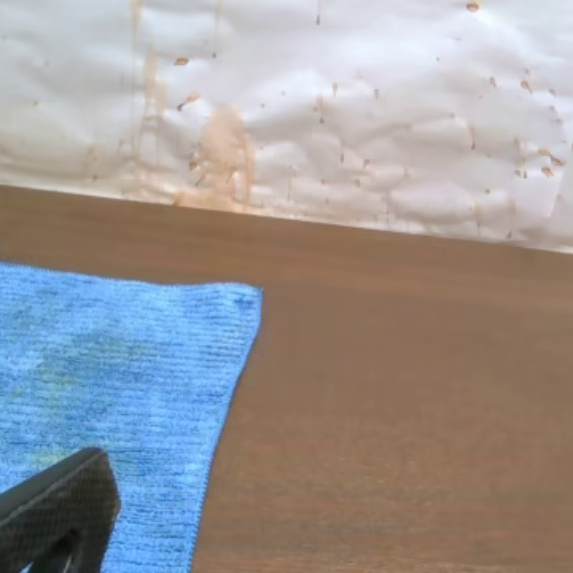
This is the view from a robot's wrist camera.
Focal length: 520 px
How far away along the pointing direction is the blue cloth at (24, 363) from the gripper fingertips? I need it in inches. 7.7 inches
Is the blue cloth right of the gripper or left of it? left
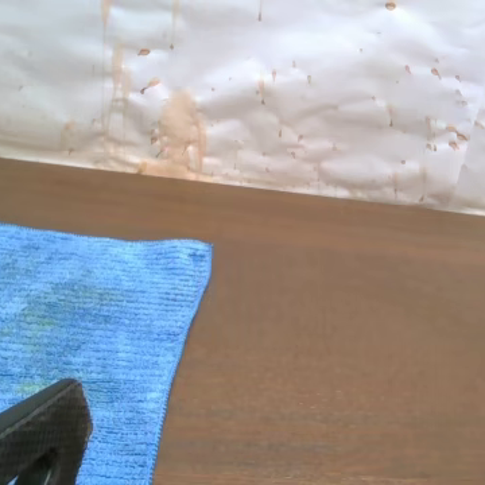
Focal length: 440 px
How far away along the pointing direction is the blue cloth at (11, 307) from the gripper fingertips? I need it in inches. 7.7 inches
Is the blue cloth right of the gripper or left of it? left
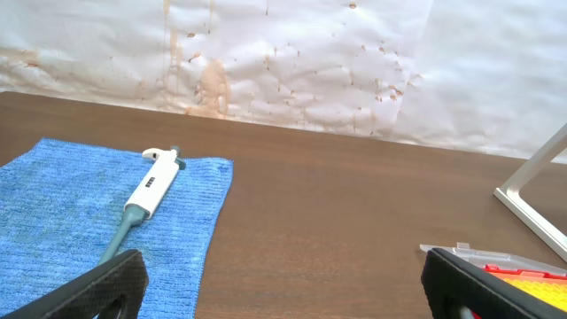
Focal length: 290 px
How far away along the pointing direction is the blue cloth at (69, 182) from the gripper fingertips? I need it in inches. 8.9 inches
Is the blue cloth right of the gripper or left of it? left
